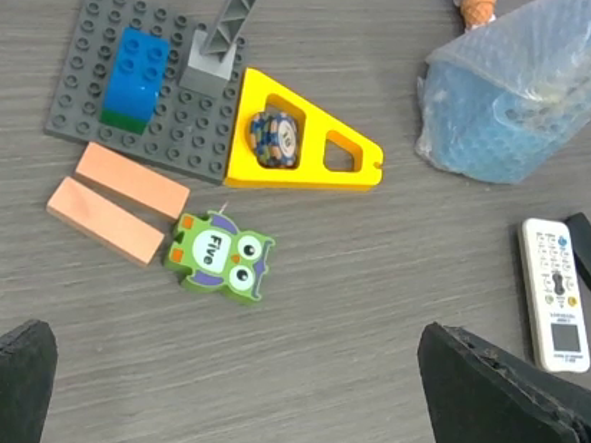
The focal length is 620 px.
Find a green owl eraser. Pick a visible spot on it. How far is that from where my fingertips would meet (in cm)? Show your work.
Where the fingertips would meet: at (246, 334), depth ≈ 14.9 cm
Green owl eraser: at (220, 253), depth ≈ 42.5 cm
Forward = object depth − fingertip depth = 42.5 − 14.9 = 27.6 cm
Right of the fingertips ≈ -2.4 cm
Down from the fingertips ≈ -2.2 cm
Straight-line distance = √(forward² + right² + down²) = √(27.6² + (-2.4)² + (-2.2)²) = 27.8 cm
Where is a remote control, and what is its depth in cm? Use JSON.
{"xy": [552, 286], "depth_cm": 51.8}
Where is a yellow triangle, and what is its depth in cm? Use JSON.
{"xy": [266, 92], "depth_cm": 47.7}
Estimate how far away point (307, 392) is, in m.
0.44
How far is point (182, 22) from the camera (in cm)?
47.5
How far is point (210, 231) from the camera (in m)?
0.43
